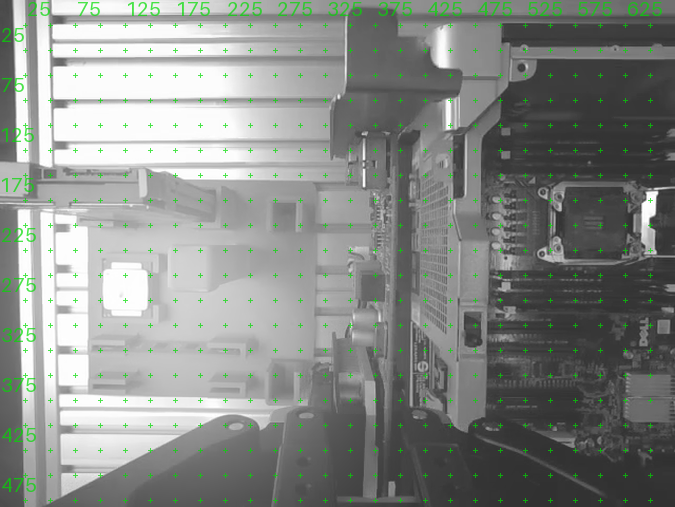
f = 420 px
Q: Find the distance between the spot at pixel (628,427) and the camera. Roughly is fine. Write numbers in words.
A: Fifteen inches.
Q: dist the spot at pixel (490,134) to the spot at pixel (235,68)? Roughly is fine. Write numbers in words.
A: Ten inches.
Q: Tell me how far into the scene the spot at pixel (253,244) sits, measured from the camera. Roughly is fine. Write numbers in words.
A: Sixteen inches.
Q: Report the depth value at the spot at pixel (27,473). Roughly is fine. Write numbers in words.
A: Sixteen inches.
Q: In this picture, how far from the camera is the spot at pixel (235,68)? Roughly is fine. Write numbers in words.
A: Sixteen inches.
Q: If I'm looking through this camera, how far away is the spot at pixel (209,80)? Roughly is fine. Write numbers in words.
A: Sixteen inches.
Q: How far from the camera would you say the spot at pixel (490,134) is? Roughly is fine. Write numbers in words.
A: Fifteen inches.
